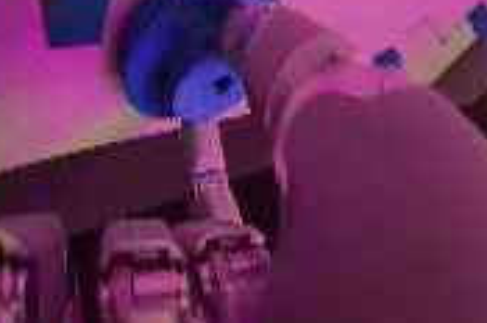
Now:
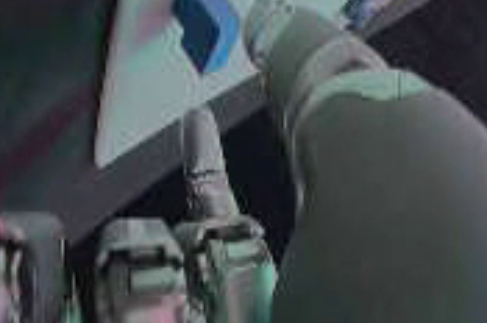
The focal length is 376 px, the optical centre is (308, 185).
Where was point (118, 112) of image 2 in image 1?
out of view
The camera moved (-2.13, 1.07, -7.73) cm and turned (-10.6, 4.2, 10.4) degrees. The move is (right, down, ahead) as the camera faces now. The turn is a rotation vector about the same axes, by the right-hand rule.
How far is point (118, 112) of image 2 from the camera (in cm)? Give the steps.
In image 1: out of view, so can't triangulate
Depth by eye ≈ 15.6 cm
